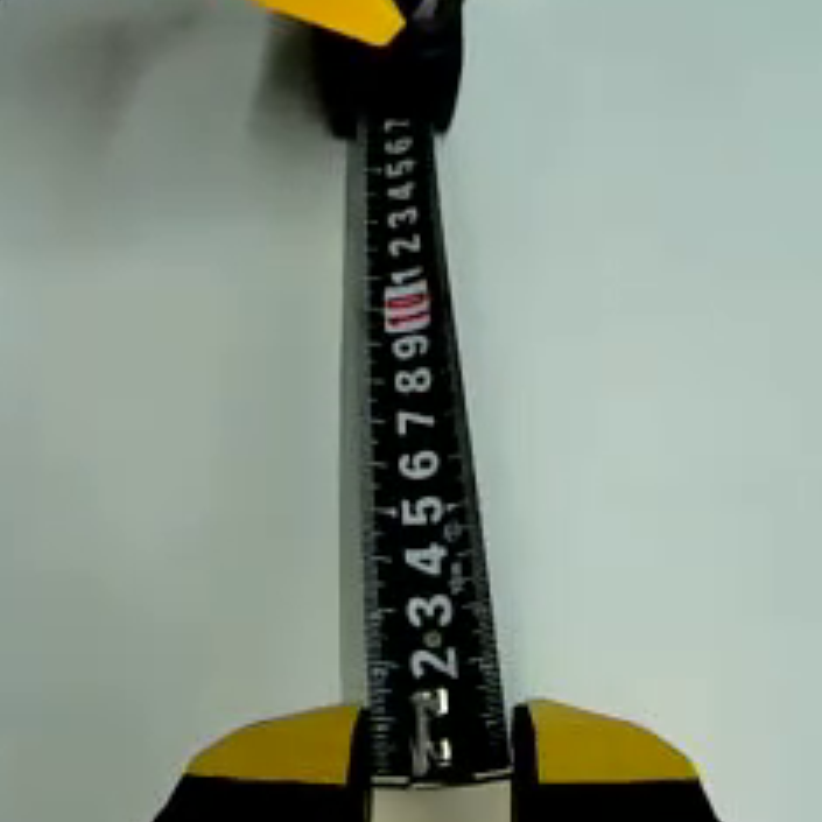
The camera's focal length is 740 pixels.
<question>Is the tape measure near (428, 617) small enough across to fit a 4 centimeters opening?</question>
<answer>Yes</answer>
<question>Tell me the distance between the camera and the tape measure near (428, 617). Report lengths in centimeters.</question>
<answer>11.8 centimeters</answer>
